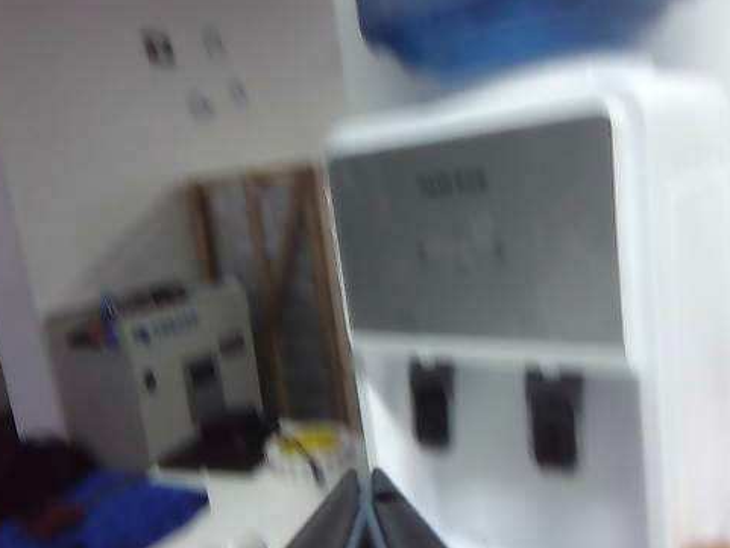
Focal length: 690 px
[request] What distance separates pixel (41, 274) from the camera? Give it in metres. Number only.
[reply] 2.19
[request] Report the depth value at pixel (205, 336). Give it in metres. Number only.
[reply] 2.21
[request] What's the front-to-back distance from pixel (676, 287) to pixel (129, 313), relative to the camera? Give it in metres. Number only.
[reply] 1.64
